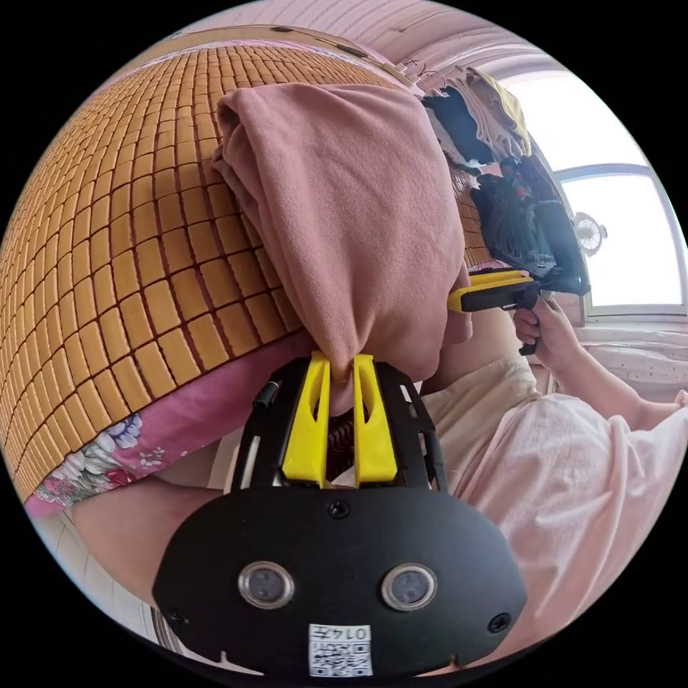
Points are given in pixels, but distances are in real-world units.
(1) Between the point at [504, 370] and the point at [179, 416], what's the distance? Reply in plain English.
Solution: The 3D distance between the point at [504, 370] and the point at [179, 416] comes to 43.8 cm.
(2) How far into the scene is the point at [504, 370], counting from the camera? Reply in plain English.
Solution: The image puts the point at [504, 370] at a depth of 28.4 cm.
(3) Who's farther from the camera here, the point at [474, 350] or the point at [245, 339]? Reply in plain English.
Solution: For the point at [474, 350] versus the point at [245, 339], the deeper object is the point at [474, 350].
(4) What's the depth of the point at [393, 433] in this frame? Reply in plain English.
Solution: The estimated depth of the point at [393, 433] from the camera is 7.5 cm.
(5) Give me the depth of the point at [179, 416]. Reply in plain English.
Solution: The range from the camera to the point at [179, 416] is 13.3 cm.
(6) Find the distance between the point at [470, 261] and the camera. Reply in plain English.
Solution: By my estimate, the point at [470, 261] is 41.0 cm from the camera.
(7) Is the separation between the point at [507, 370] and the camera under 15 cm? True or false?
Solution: false
